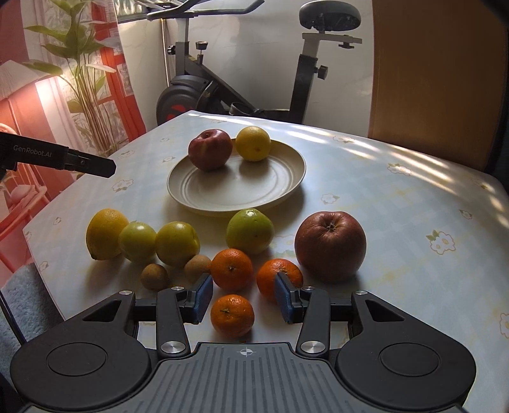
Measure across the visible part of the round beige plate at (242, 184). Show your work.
True size ≈ 18.9 cm
Edges: (168, 190), (305, 168)
Size in the image = √((305 − 168)² + (190 − 168)²) = 139 px
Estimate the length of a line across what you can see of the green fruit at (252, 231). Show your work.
True size ≈ 4.5 cm
Edges: (228, 223), (272, 238)
Size in the image = √((272 − 228)² + (238 − 223)²) = 46 px
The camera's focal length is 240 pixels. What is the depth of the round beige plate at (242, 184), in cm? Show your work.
Depth = focal length × true size ÷ size in the image = 240 × 18.9 ÷ 139 = 32.6 cm
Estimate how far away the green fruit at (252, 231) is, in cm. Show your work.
Depth = focal length × true size ÷ size in the image = 240 × 4.5 ÷ 46 = 23.5 cm
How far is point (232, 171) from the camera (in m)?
0.363
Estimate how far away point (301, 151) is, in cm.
40.1
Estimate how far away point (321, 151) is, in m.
0.394
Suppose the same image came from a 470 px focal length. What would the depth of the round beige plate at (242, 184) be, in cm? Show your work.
Depth = focal length × true size ÷ size in the image = 470 × 18.9 ÷ 139 = 63.9 cm
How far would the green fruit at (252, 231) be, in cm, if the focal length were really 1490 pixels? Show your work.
Depth = focal length × true size ÷ size in the image = 1490 × 4.5 ÷ 46 = 145.8 cm
